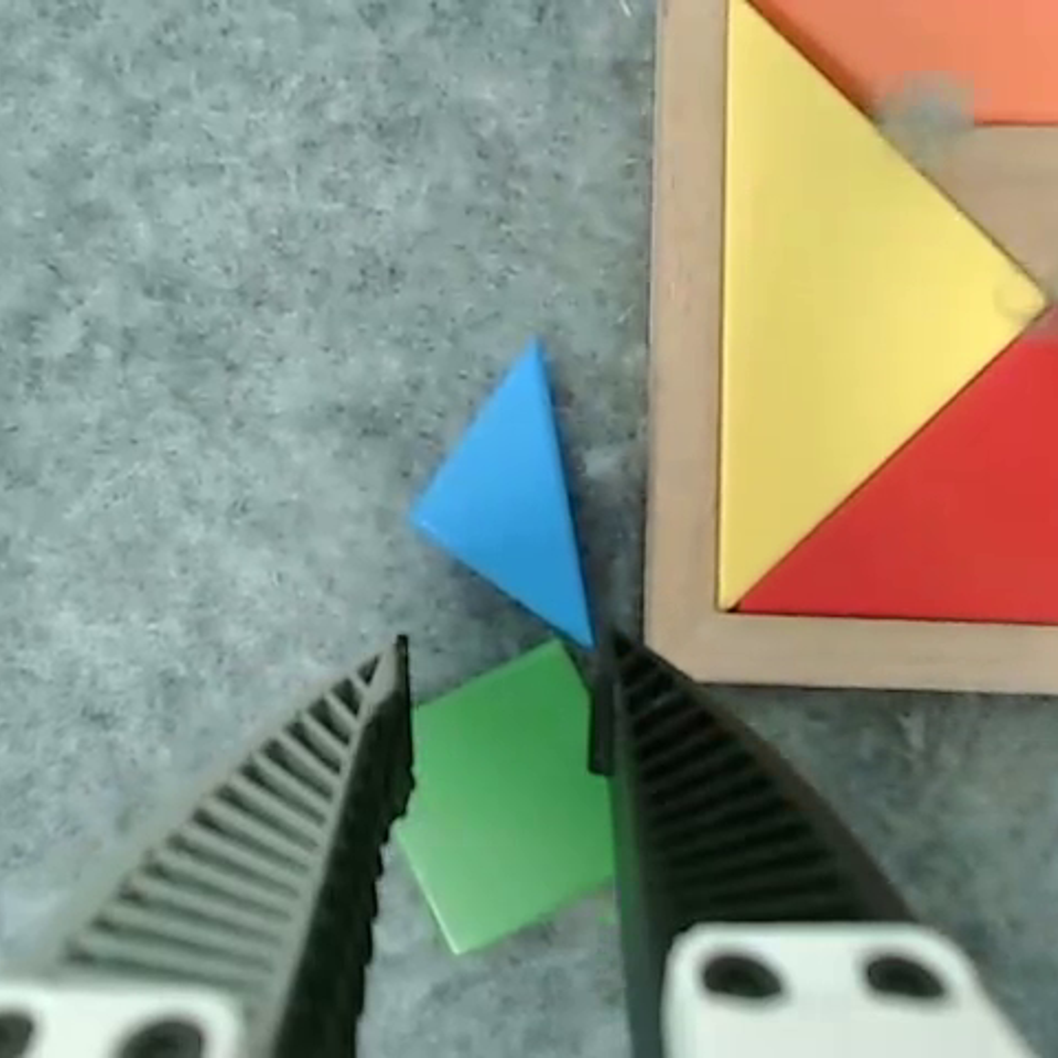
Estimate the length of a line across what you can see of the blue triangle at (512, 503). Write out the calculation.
Real size: about 2.4 cm
Edges: (415, 522), (569, 493)
Apparent size = sqrt((569 - 415)^2 + (522 - 493)^2) = 157 px
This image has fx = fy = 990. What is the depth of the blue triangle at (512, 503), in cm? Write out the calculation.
Distance = focal length * real size / apparent size = 990 * 2.4 / 157 = 15.1 cm
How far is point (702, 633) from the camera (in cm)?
15.1
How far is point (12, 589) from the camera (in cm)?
15.9
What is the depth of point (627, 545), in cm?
15.9
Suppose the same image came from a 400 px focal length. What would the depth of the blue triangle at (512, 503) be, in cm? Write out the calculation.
Distance = focal length * real size / apparent size = 400 * 2.4 / 157 = 6.1 cm
